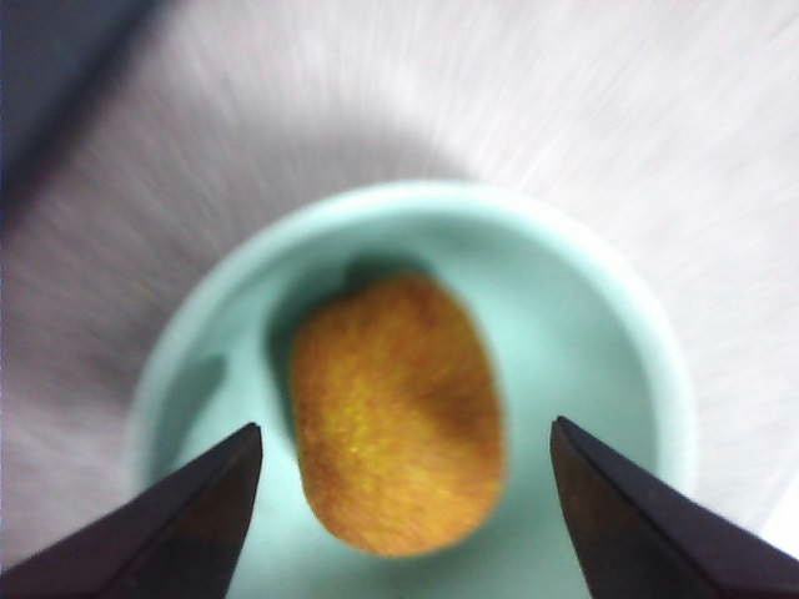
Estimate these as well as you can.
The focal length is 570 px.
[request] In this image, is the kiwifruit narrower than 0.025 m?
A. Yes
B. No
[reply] B
